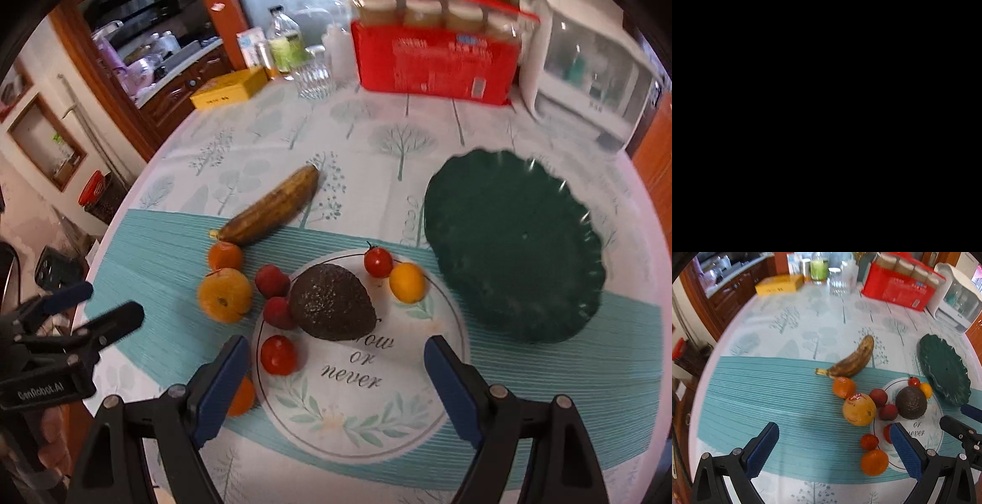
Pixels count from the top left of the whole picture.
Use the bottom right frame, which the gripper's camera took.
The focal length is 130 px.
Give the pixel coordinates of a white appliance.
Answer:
(960,298)

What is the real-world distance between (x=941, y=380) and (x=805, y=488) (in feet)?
1.32

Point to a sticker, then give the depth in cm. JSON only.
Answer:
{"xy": [855, 397], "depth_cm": 19.1}

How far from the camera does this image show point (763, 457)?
0.08m

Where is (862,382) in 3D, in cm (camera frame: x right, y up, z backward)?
(7.0, -0.9, -25.5)

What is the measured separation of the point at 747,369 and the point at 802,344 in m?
0.14

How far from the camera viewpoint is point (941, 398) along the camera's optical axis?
241 mm

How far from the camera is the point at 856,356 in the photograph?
243 millimetres

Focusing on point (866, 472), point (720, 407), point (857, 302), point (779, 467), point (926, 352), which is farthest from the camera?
point (857, 302)

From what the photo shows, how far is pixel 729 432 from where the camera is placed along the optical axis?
19.8cm

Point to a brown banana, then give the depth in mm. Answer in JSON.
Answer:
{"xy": [851, 361], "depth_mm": 238}

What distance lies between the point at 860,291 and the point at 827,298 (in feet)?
0.53

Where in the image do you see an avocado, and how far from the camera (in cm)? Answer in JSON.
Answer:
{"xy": [911, 403], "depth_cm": 18.7}

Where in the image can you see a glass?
(838,281)

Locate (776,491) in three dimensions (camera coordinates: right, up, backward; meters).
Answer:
(-0.093, -0.196, -0.155)

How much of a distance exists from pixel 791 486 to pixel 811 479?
1.53 inches

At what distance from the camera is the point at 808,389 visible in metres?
0.24

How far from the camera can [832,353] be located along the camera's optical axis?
285mm

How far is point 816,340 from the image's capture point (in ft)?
0.99

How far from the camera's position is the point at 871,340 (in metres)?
0.27

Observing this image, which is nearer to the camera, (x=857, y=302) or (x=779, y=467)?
(x=779, y=467)

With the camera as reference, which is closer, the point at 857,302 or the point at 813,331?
the point at 813,331

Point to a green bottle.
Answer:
[819,266]
